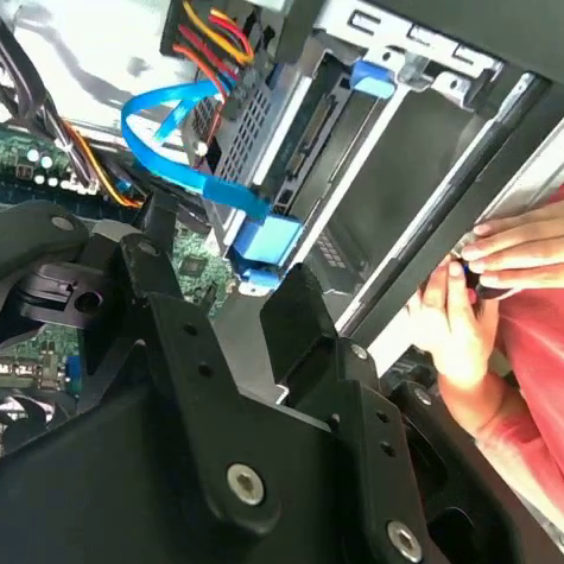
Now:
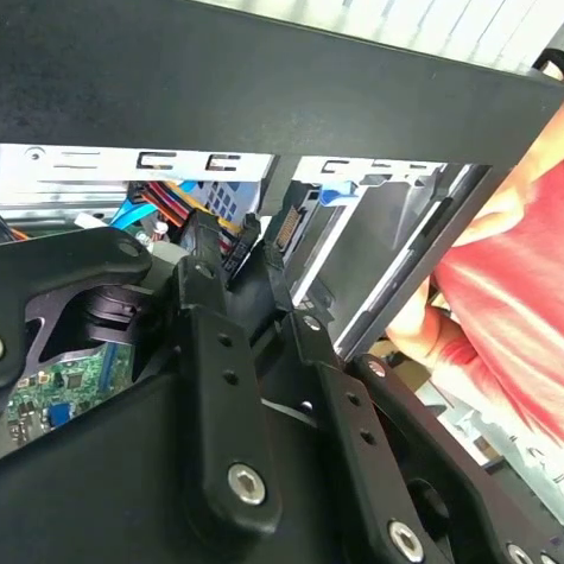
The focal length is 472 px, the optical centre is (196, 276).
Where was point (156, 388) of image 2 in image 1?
on the gripper
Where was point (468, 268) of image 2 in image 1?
[541, 332]
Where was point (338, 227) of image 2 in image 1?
[371, 139]
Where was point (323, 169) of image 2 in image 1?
[350, 21]
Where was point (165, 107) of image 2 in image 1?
out of view
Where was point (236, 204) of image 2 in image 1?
[270, 103]
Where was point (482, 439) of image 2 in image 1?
out of view
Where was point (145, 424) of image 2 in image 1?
on the gripper
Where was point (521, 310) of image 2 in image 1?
out of view
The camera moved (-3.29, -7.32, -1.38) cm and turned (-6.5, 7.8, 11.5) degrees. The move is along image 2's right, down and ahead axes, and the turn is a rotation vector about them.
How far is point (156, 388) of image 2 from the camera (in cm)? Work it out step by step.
Same point in image 1: it moves with the camera, so can't triangulate
Estimated depth ≈ 8.4 cm
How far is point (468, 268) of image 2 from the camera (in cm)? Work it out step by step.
Same point in image 1: (541, 332)
Lens distortion: small
Corrected for the turn = (541, 332) rotated by (6.5, -7.8, -11.5) degrees = (450, 218)
Disparity in y = 218 − 268 = -50 px
Pixels from centre = 218 − 276 = -58 px
Depth = (focal length × move down − pixels from centre × move ahead) / disparity = (472 × (-7.32) − (-58) × (-1.38)) / (-50) = (-3455.04 − 80.04) / (-50) = -3535.08 / (-50) = 70.7 cm
